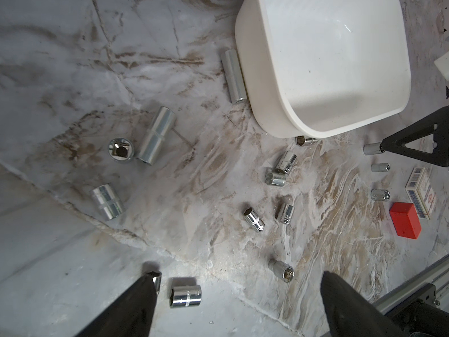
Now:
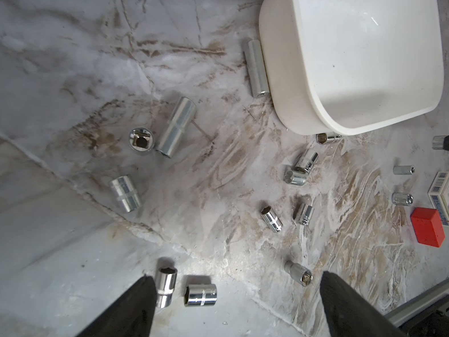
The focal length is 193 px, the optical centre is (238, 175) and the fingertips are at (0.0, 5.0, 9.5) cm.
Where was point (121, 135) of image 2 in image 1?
[102, 144]
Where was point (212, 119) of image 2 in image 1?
[192, 126]
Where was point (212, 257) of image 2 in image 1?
[196, 259]
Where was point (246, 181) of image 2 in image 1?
[228, 184]
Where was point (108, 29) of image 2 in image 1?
[85, 43]
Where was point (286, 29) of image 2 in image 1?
[258, 40]
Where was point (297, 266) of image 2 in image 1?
[279, 264]
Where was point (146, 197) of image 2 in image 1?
[128, 204]
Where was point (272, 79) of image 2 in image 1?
[249, 86]
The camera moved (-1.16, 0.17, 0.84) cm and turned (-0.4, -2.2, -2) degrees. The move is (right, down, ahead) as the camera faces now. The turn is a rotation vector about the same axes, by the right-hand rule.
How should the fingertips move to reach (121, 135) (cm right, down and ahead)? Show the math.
Same point in image 1: (102, 144)
Lens distortion: small
Corrected for the turn = (102, 144) rotated by (0.4, 2.2, 2) degrees = (114, 139)
Shift in x = 114 − 121 = -7 px, too small to triangulate
Depth ≈ 15.0 cm
Right of the camera ≈ -9.1 cm
Down from the camera ≈ -2.9 cm
From the fingertips = (right, down, depth) − fingertips = (-9.1, -2.9, 15.0) − (0.0, 5.0, 9.5) = (-9.1, -7.9, 5.5) cm
Would the fingertips close on that exact spot? no
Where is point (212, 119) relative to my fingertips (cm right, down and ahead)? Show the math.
Same point in image 1: (192, 126)
Lens distortion: small
Corrected for the turn = (192, 126) rotated by (0.4, 2.2, 2) degrees = (201, 124)
Shift in x = 201 − 212 = -11 px
Pixels from centre = 201 − 238 = -37 px
Depth = (focal length × move right − pixels from centre × move ahead) / shift = (193 × (-1.16) − (-37) × 0.84) / (-11) = (-223.88 − (-31.08)) / (-11) = -192.8 / (-11) = 17.5 cm
Right of the camera ≈ -2.4 cm
Down from the camera ≈ -4.8 cm
From the fingertips = (right, down, depth) − fingertips = (-2.4, -4.8, 17.5) − (0.0, 5.0, 9.5) = (-2.4, -9.8, 8.0) cm
Would the fingertips close on that exact spot? no
